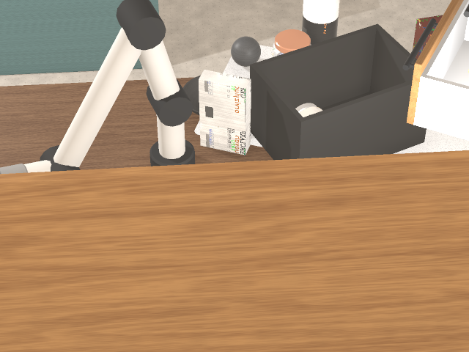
i need the depth for the box at (225, 111)
(in m) 2.10 m
Out of the ball at (245, 51) and pixel (407, 34), which one is the farther away? pixel (407, 34)
in the picture how much farther away pixel (280, 22) is than pixel (283, 138)
(in m) 1.97 m
Which of pixel (260, 117) and pixel (349, 22) is at the front, depth-wise? pixel (260, 117)
Would you say pixel (379, 144) sits under 4 m away from the camera? yes
